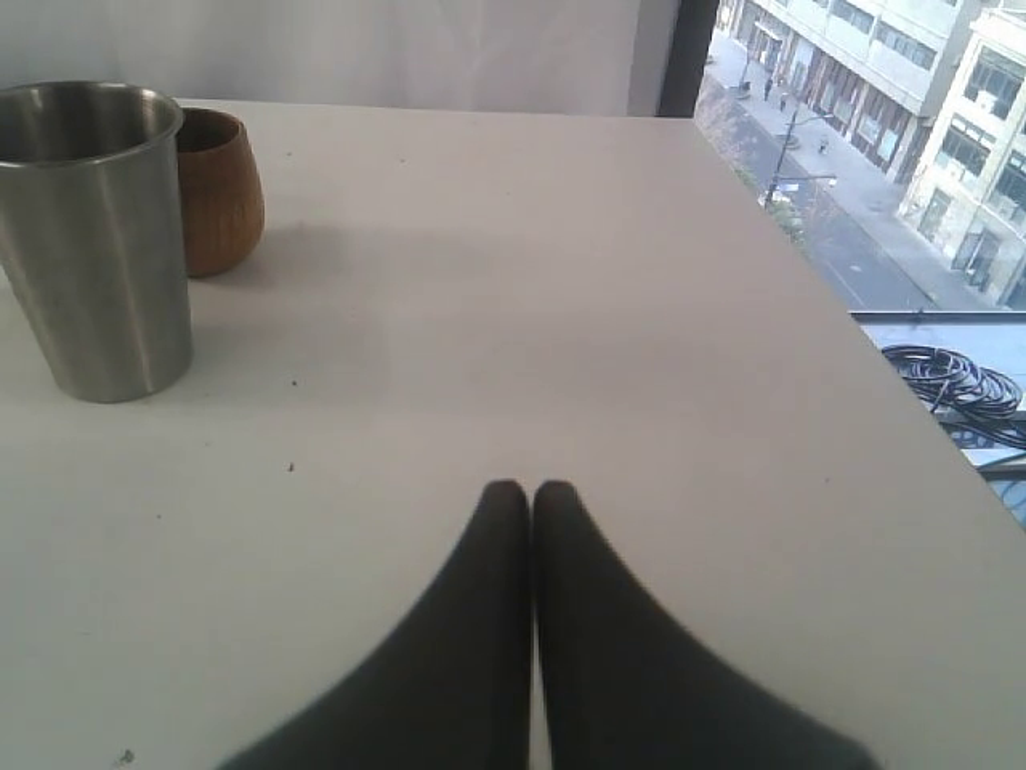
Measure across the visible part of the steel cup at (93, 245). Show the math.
Physical size: about 14.9 cm
Edges: (86, 82), (100, 401)
Size in pixels = sqrt((100 - 86)^2 + (401 - 82)^2) = 319 px
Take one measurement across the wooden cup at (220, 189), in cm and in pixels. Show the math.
Physical size: about 9.4 cm
Edges: (214, 112), (228, 270)
Size in pixels = sqrt((228 - 214)^2 + (270 - 112)^2) = 159 px
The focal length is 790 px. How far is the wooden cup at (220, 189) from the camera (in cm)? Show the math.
Distance from the camera = focal length * physical size / size in pixels = 790 * 9.4 / 159 = 46.7 cm
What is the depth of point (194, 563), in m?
0.318
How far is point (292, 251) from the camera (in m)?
0.530
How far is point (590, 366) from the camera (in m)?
0.455
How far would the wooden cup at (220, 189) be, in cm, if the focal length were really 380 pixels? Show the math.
Distance from the camera = focal length * physical size / size in pixels = 380 * 9.4 / 159 = 22.5 cm
